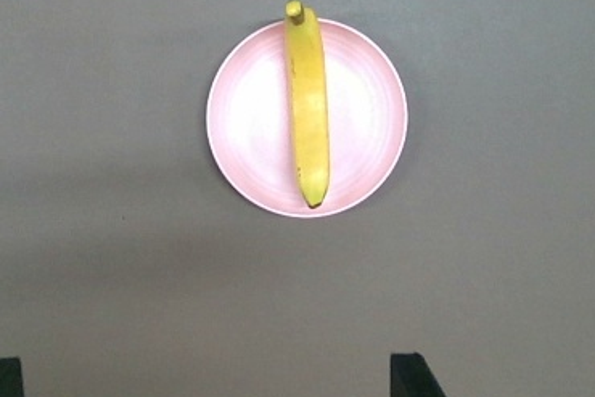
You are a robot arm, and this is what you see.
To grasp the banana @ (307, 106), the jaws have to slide right.
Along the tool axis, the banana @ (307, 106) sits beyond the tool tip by 42.0 cm.
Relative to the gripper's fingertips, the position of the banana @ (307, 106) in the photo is higher.
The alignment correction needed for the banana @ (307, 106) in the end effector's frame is 6.9 cm to the right and 4.1 cm up.
